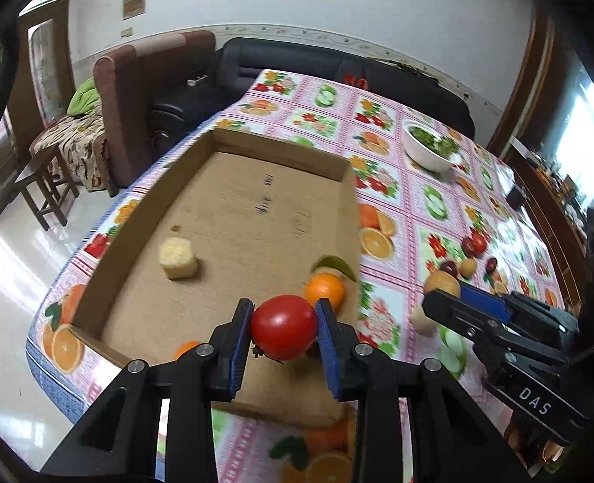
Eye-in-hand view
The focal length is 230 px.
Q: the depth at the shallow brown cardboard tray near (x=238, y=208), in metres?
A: About 0.250 m
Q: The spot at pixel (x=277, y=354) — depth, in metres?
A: About 0.101 m
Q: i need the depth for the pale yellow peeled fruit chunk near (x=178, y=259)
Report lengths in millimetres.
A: About 170 mm
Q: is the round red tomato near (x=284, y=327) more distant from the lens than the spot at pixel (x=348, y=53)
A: No
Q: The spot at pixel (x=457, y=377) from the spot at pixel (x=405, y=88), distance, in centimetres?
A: About 156.9 cm
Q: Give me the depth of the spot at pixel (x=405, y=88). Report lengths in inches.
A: About 45.1 in
